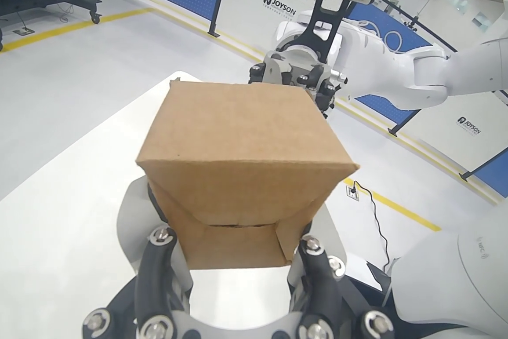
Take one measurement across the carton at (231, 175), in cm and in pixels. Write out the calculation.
Physical span: about 6.6 cm
Edge pixels: (145, 173), (342, 179)
Apparent span = sqrt((342 - 145)^2 + (179 - 173)^2) = 197 px
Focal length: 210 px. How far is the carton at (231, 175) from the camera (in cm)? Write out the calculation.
Distance from the camera = focal length * physical span / apparent span = 210 * 6.6 / 197 = 7.0 cm
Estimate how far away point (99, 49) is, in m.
1.67
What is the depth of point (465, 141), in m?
2.76
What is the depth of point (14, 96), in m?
1.11
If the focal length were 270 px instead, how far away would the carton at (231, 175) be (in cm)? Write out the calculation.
Distance from the camera = focal length * physical span / apparent span = 270 * 6.6 / 197 = 9.0 cm
